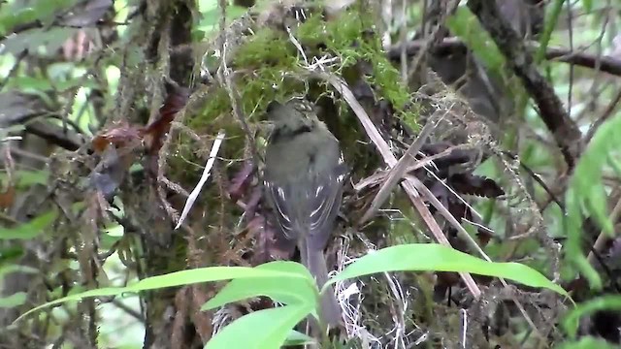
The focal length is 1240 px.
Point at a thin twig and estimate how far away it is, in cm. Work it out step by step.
Position in the image: (203, 177)
Endpoints: (176, 229), (223, 131)
Apparent size = sqrt((223 - 176)^2 + (229 - 131)^2) = 109 px
Physical size: about 5.6 cm
Depth = focal length * physical size / apparent size = 1240 * 5.6 / 109 = 63.7 cm
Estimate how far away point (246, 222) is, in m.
0.657
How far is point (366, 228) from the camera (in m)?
0.653
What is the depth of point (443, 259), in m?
0.487
